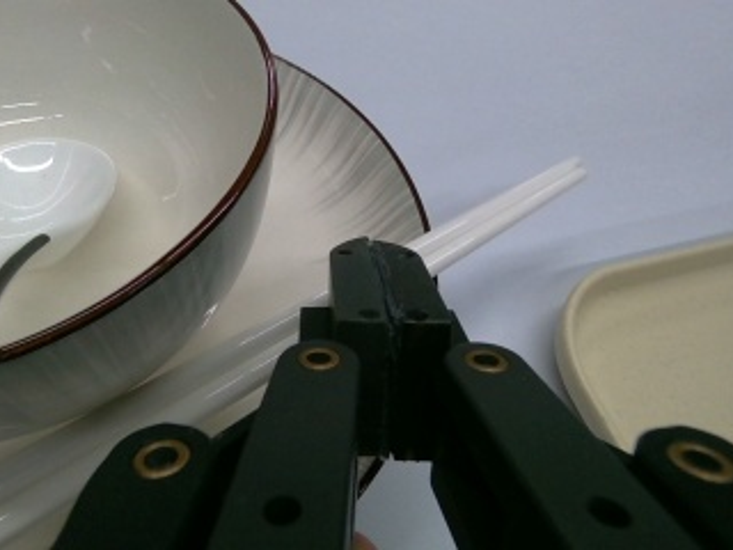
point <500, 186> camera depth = 0.200 m.
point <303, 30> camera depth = 0.238 m.
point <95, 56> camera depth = 0.126 m.
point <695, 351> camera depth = 0.169 m.
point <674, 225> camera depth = 0.206 m.
